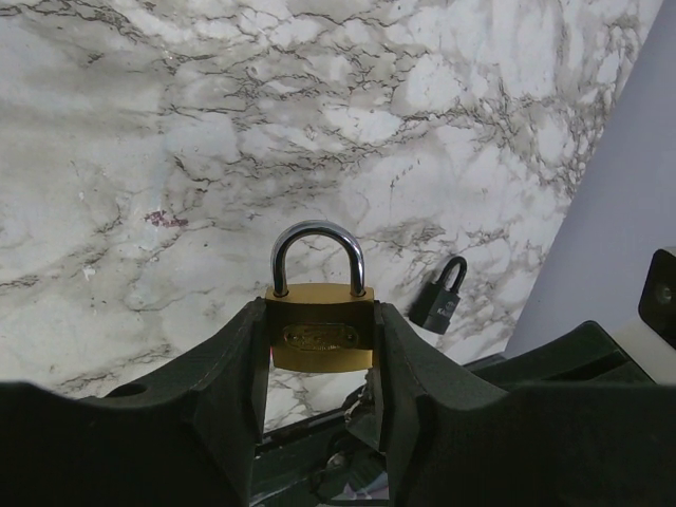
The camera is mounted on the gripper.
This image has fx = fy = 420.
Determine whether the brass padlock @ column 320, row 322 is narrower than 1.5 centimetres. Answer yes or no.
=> no
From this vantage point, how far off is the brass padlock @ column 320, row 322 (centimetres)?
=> 13.9 centimetres
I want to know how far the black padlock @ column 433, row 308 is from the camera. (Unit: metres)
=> 0.444 metres
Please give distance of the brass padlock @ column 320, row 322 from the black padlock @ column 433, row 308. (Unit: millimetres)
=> 324 millimetres
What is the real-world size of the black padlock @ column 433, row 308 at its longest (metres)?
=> 0.088 metres
